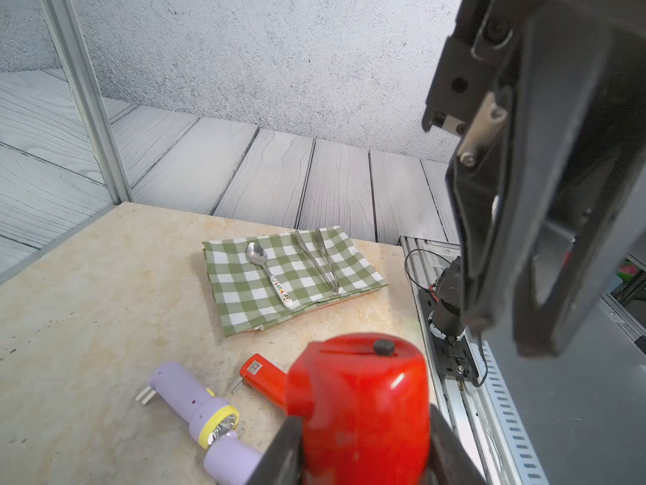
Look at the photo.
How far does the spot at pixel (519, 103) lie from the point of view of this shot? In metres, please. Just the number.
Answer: 0.067
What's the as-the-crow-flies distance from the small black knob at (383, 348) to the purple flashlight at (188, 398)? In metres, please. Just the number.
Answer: 0.338
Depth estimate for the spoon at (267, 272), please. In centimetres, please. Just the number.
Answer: 53.4
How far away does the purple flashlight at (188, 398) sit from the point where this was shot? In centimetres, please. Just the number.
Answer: 32.8
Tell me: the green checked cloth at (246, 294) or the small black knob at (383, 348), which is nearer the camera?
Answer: small black knob
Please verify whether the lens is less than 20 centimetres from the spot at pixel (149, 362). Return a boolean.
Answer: false
